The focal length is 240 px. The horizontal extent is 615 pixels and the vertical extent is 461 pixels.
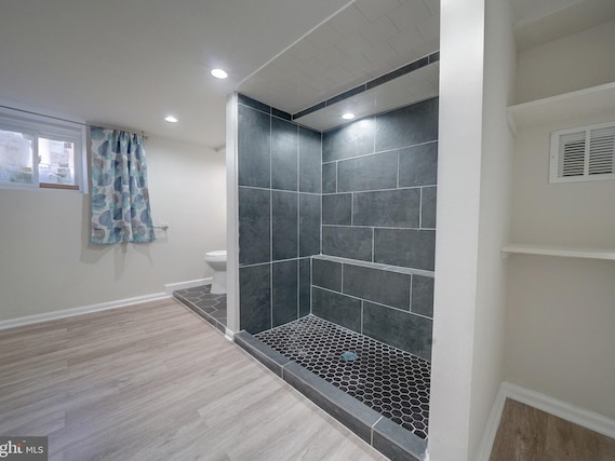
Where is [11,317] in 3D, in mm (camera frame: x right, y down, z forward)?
(-2960, 879, 2560)

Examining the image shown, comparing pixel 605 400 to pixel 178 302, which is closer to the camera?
pixel 605 400

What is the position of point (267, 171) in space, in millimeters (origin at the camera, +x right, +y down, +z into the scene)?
(-370, -571, 2308)

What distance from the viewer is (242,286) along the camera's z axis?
7.13 ft

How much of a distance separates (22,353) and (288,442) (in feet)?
7.80

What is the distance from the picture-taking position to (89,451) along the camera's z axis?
121 cm

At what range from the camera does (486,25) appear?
827 millimetres

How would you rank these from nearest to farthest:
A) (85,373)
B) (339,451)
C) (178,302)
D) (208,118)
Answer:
(339,451), (85,373), (208,118), (178,302)

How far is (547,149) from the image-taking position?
4.27ft

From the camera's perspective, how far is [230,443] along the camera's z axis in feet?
4.01

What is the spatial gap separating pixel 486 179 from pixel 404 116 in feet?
4.89

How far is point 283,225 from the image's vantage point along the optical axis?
8.07 feet

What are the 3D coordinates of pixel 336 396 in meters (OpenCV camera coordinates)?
(0.18, 0.97, 1.39)

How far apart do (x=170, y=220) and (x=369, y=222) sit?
2.78 m

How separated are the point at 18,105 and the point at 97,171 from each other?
0.77 meters

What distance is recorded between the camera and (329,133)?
9.03ft

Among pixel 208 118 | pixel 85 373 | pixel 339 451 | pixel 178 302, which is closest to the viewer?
pixel 339 451

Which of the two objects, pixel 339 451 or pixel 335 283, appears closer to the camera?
pixel 339 451

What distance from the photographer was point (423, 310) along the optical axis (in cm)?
181

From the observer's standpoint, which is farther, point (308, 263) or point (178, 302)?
point (178, 302)

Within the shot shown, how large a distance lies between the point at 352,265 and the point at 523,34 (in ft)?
6.30

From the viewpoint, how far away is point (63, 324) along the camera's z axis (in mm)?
2611

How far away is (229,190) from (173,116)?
1268mm
